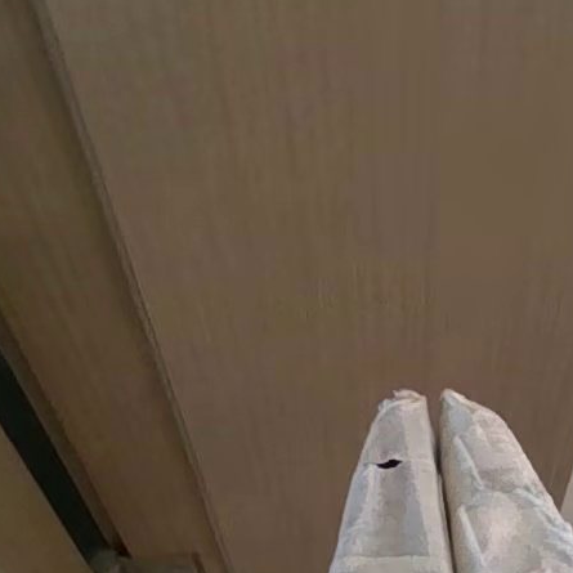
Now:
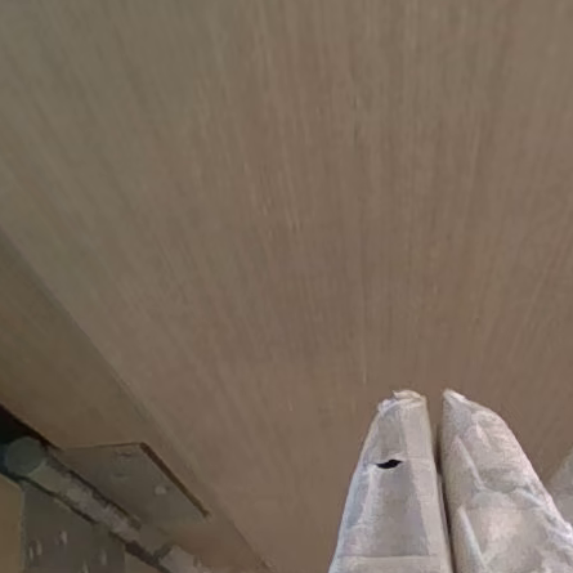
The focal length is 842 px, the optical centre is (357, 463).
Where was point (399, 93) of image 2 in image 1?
[381, 242]
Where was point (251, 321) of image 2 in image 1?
[290, 411]
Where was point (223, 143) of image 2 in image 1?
[284, 272]
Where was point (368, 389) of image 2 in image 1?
hidden
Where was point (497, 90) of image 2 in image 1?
[433, 241]
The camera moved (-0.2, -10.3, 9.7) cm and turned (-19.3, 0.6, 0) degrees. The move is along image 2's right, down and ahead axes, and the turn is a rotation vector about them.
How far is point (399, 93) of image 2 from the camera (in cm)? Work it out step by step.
Same point in image 1: (381, 242)
Lens distortion: small
Without the rotation = (381, 242) rotated by (19.3, -0.6, 0) degrees = (375, -105)
Parallax in y = -105 - 93 = -198 px
Pixels from centre = -105 - 463 = -568 px
Depth = (focal length × move down - pixels from centre × move ahead) / parallax = (842 × (-10.3) - (-568) × 9.7) / (-198) = (-8672.6 - (-5509.6)) / (-198) = -3163 / (-198) = 16.0 cm
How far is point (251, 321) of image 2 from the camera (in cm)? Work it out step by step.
Same point in image 1: (290, 411)
Lens distortion: small
Without the rotation = (290, 411) rotated by (19.3, -0.6, 0) degrees = (275, 108)
Parallax in y = 108 - 321 = -213 px
Pixels from centre = 108 - 463 = -355 px
Depth = (focal length × move down - pixels from centre × move ahead) / parallax = (842 × (-10.3) - (-355) × 9.7) / (-213) = (-8672.6 - (-3443.5)) / (-213) = -5229.1 / (-213) = 24.5 cm
